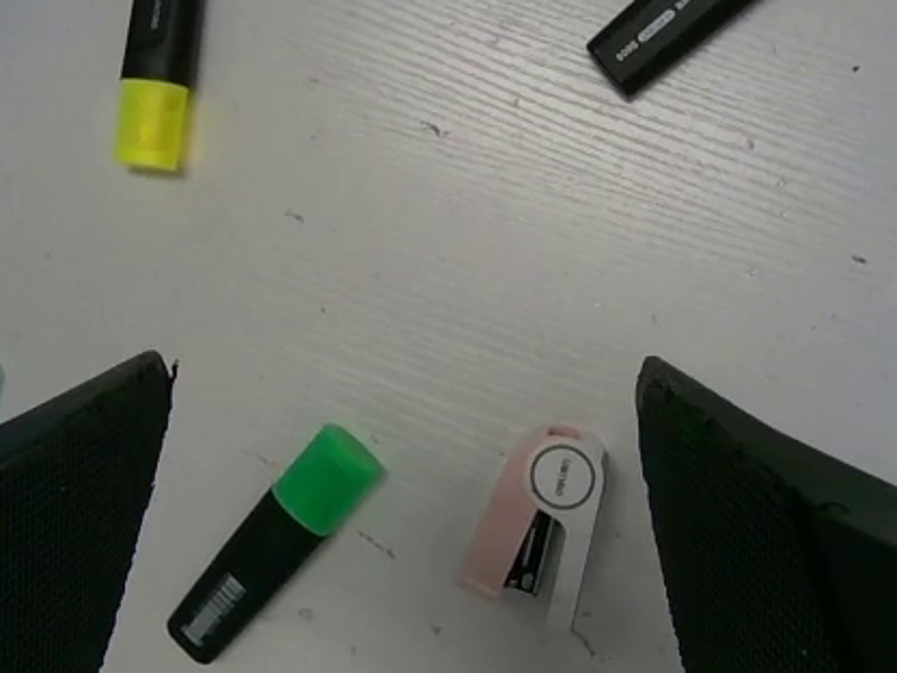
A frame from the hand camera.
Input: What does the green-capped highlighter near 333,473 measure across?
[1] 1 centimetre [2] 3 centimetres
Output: [2] 3 centimetres
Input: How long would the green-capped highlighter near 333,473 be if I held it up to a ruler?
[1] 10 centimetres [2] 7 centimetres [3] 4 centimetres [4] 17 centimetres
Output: [1] 10 centimetres
